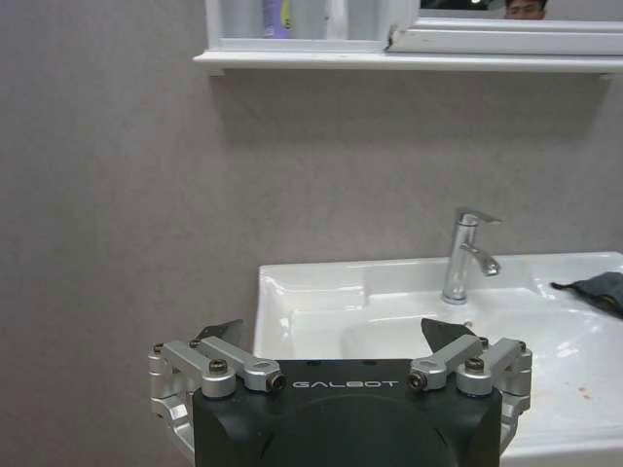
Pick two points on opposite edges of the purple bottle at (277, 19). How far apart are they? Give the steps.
True size ≈ 4.2 cm
Opposite edges: (264, 19), (290, 19)
Size in the image = 290 - 264 = 26 px
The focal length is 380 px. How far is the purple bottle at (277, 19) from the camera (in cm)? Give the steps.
Distance = focal length × true size / size in the image = 380 × 4.2 / 26 = 61.4 cm
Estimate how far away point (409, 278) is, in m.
0.806
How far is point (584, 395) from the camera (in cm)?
65.0
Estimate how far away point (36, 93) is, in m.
0.662
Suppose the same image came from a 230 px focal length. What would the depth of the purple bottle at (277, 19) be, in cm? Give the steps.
Distance = focal length × true size / size in the image = 230 × 4.2 / 26 = 37.2 cm
